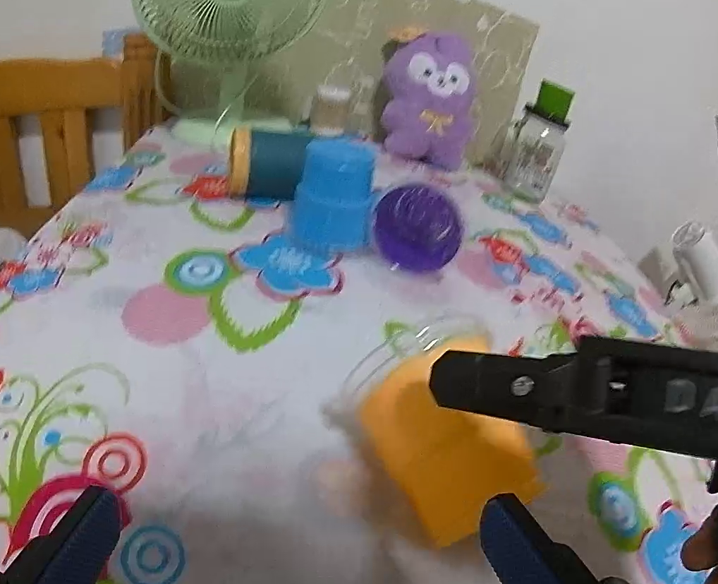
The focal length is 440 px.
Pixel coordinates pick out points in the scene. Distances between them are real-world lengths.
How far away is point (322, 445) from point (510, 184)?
0.548m

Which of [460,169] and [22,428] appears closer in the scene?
[22,428]

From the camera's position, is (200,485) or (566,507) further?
(566,507)

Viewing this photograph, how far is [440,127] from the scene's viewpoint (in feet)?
1.938

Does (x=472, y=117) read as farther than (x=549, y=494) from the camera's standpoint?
Yes

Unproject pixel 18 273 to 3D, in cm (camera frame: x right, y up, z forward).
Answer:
(-24.5, 2.5, 24.7)

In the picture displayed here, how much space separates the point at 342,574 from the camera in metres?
0.148

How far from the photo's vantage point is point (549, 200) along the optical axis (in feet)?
2.205

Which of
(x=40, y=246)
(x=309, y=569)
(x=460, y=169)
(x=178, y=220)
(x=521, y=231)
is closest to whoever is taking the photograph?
(x=309, y=569)

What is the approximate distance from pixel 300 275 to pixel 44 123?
628 mm

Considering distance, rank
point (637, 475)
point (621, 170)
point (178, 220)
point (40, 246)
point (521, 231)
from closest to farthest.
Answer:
point (637, 475) < point (40, 246) < point (178, 220) < point (521, 231) < point (621, 170)

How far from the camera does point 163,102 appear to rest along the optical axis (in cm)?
56.0

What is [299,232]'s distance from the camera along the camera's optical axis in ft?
1.110

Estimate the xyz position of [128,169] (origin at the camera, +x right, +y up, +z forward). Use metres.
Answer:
(-0.249, 0.147, 0.422)

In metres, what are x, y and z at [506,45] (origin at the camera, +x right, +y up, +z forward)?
(0.258, 0.420, 0.617)

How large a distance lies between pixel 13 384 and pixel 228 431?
0.414 feet

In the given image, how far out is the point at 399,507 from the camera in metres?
0.180

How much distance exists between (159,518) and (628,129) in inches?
36.74

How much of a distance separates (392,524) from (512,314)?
0.217m

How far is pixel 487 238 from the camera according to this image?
453 mm

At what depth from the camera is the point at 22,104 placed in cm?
53.5

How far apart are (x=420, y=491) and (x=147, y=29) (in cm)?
52.4

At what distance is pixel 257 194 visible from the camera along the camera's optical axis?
396 millimetres
